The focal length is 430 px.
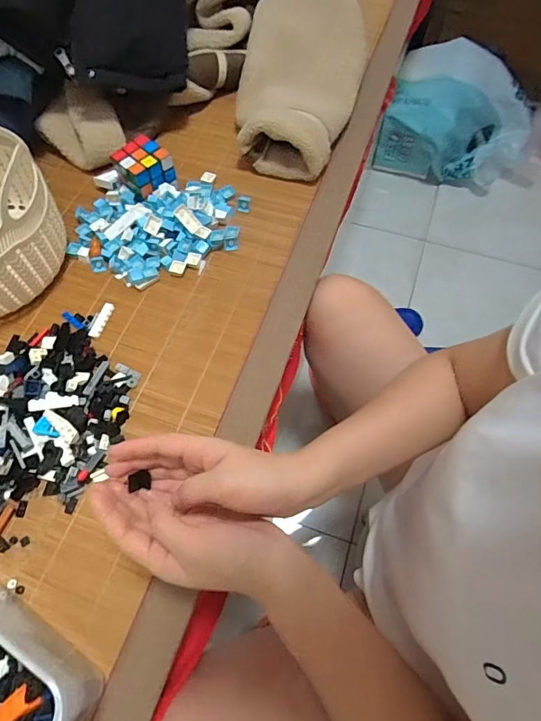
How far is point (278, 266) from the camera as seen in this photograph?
1.870ft

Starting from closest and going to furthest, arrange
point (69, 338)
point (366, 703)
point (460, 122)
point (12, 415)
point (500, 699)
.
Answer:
point (500, 699)
point (366, 703)
point (12, 415)
point (69, 338)
point (460, 122)

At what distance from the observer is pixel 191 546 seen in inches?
11.70

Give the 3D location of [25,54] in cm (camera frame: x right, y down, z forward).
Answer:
(-32.1, -40.2, 56.5)

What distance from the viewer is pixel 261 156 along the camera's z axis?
62.2 centimetres

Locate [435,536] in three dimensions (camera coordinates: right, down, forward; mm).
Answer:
(127, 135, 330)

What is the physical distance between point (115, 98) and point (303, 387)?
62.6 centimetres

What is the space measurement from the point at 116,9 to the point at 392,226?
847mm

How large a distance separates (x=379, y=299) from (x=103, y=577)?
0.45m

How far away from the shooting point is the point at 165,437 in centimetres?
33.8

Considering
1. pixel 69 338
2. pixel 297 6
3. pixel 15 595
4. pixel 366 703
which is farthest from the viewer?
pixel 297 6

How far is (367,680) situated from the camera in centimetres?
31.9

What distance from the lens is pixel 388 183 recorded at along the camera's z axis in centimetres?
129.2

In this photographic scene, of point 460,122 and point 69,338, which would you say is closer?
point 69,338

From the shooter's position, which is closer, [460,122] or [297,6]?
[297,6]

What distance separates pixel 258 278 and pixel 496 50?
48.63 inches

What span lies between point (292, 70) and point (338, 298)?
408 millimetres

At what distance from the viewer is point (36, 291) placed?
526mm

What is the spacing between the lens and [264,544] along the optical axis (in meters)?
0.31

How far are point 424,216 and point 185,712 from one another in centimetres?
123.9

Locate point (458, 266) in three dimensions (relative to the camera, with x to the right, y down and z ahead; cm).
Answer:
(52.5, -26.2, 120.5)

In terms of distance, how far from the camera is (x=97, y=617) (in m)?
0.40

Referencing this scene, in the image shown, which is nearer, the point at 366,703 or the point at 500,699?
the point at 500,699
